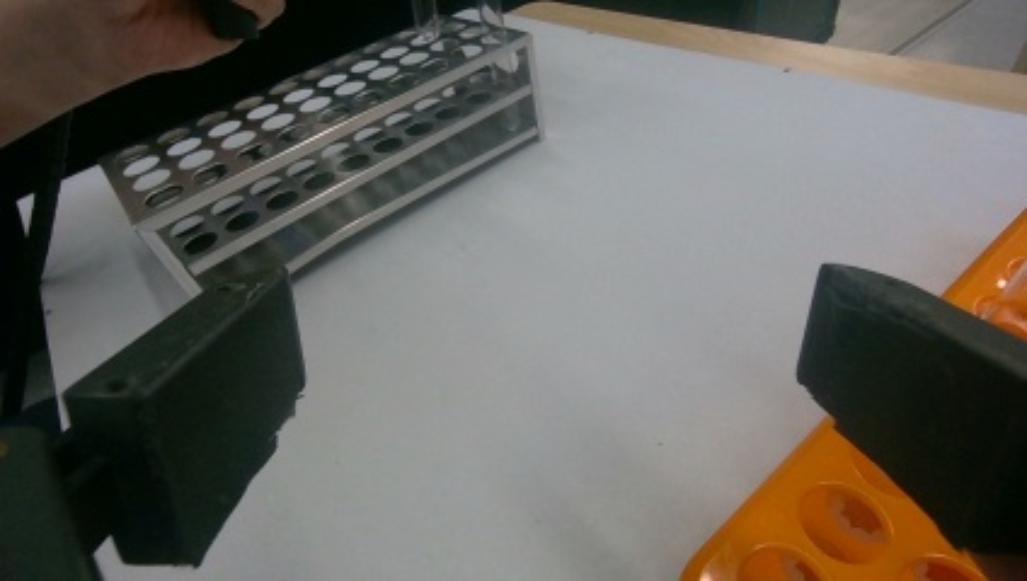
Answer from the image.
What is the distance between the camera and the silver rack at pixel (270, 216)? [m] 0.279
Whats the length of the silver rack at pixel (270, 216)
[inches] 9.5
